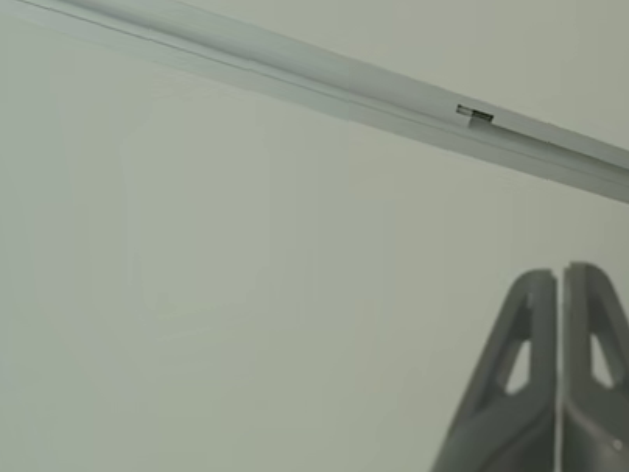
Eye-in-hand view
**What is the distance between pixel x=81, y=80 and pixel x=217, y=357, measured point to point (cm)? Leave out the unit.**
32.7

**What is the distance between pixel x=542, y=128 and pixel x=494, y=33, measured point to point (cm)? Leave out the unit.**
10.3

**What is the distance between pixel x=556, y=69 and pixel x=103, y=73, measured point to point (cm)? Leave out the unit.**
42.9

**Can you tell how far pixel x=542, y=128 is from the camera (cm)? Leave out the unit.**
71.5

**Okay, pixel x=494, y=33 versus pixel x=81, y=80: which one's closer to the camera?**
pixel x=494, y=33

**I want to know how far pixel x=217, y=357 is from the camera. (Unit: cm) Leave out the unit.**
93.6

**From where the camera stands, is pixel x=103, y=73 or pixel x=556, y=69 closer?**
pixel x=556, y=69

